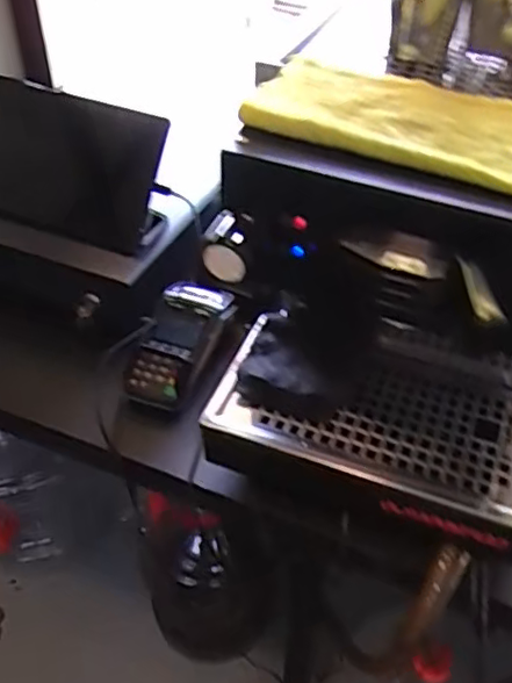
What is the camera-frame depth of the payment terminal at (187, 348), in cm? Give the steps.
Edge pixels: (207, 287), (143, 406)
True size parallel to the image plane ≈ 15.7 cm
Apparent size = √((207 - 143)² + (406 - 287)²) = 135 px
Focal length ≈ 680 px
Depth = focal length × true size / apparent size = 680 × 15.7 / 135 = 79.1 cm
